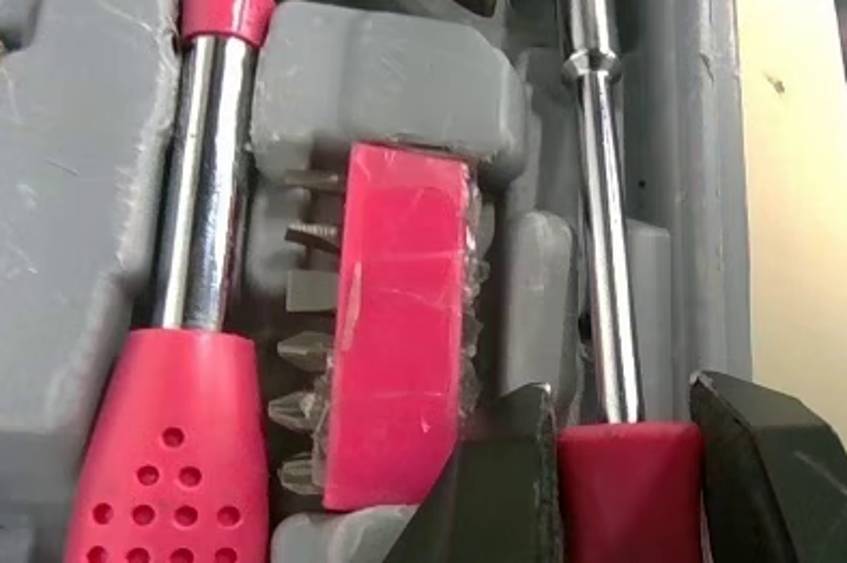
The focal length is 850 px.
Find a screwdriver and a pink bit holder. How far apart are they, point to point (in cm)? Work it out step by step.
Screwdriver: pixel (592, 132), depth: about 11.6 cm
Pink bit holder: pixel (396, 310), depth: about 10.4 cm
Offset across the image: about 3.5 cm
Depth offset = 11.6 - 10.4 = 1.2 cm
Distance = sqrt(offset across the image^2 + depth offset^2) = sqrt(3.5^2 + 1.2^2) = 3.7 cm
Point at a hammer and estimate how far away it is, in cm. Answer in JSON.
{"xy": [211, 239], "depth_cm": 10.4}
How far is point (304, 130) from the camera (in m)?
0.108
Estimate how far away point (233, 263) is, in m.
0.105
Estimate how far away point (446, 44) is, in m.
0.116
